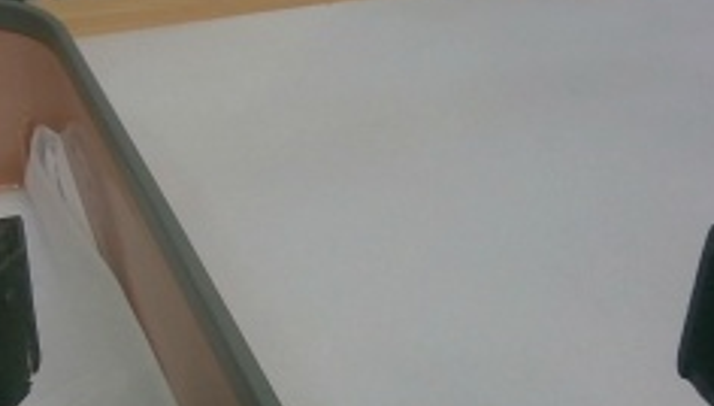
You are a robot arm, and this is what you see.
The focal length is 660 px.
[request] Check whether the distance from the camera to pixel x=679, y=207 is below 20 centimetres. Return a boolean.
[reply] False
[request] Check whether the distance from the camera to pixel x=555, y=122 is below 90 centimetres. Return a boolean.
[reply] True
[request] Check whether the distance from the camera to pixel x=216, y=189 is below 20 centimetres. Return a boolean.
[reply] False
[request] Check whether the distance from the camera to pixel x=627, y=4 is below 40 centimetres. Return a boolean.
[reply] False
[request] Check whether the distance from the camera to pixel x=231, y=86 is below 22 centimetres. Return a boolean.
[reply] False
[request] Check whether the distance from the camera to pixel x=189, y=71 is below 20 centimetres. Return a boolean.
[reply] False
